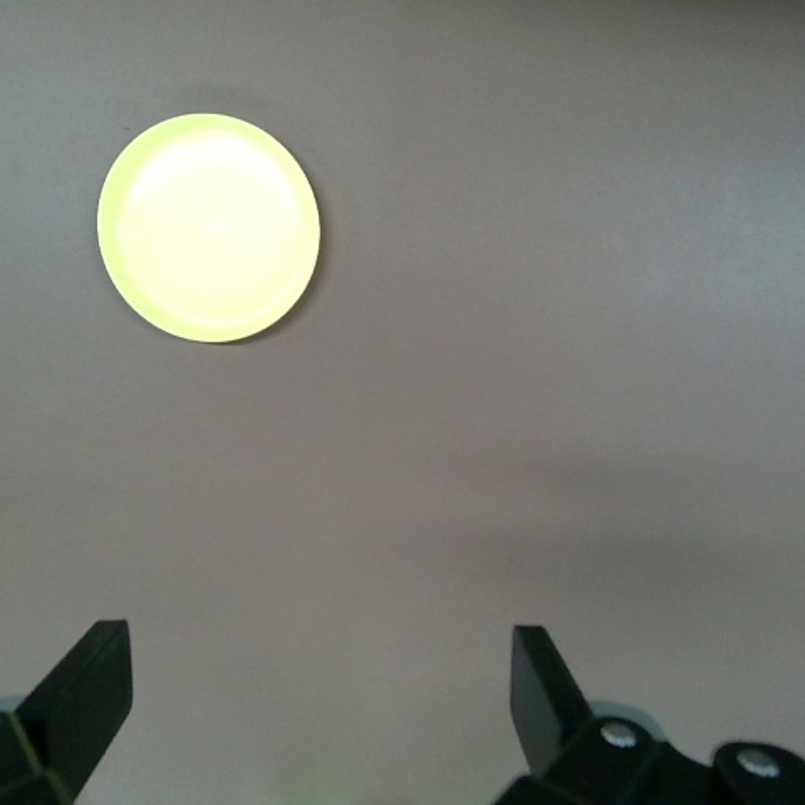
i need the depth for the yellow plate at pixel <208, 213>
Roughly 55.2 centimetres from the viewpoint.
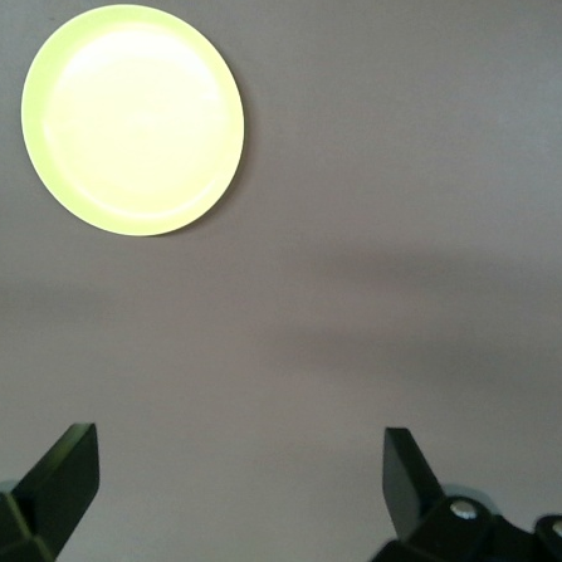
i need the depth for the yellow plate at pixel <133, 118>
Roughly 41.6 centimetres from the viewpoint.
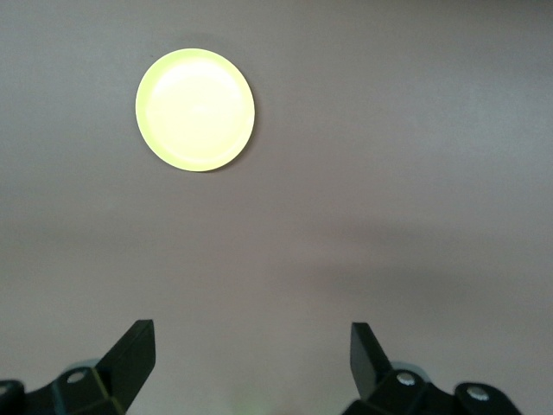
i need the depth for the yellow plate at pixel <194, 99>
Roughly 53.0 centimetres from the viewpoint.
